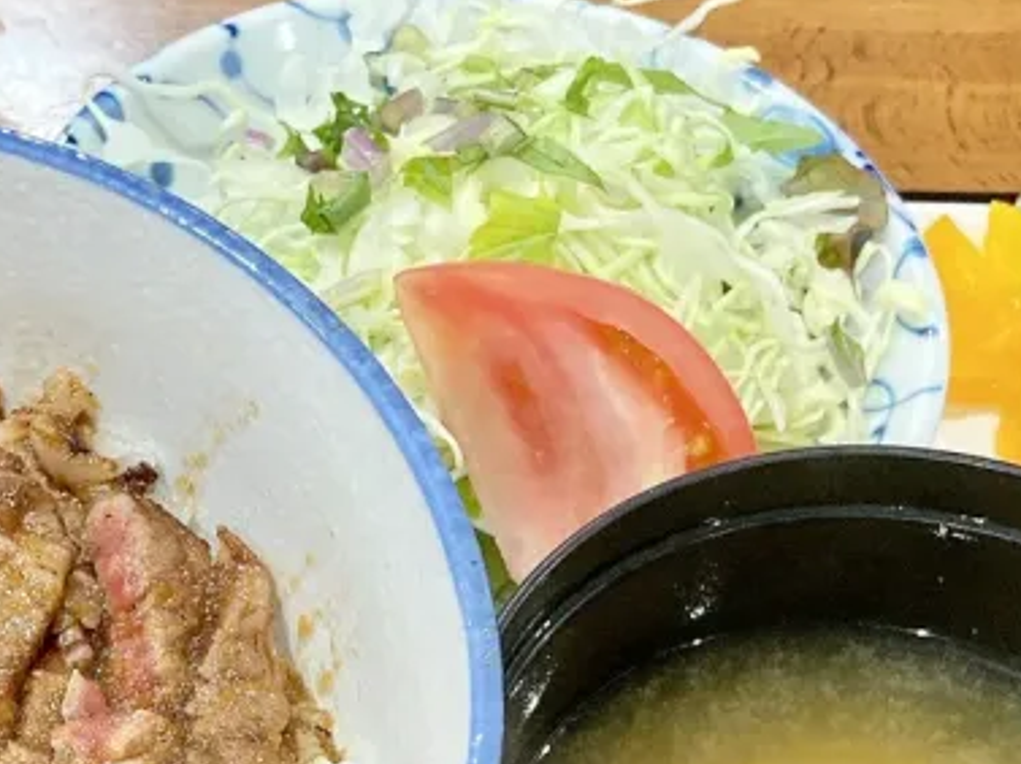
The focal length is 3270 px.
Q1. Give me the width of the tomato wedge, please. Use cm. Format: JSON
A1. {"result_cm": 5.3}

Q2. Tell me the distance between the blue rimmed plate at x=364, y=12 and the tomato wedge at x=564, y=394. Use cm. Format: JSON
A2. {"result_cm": 8.4}

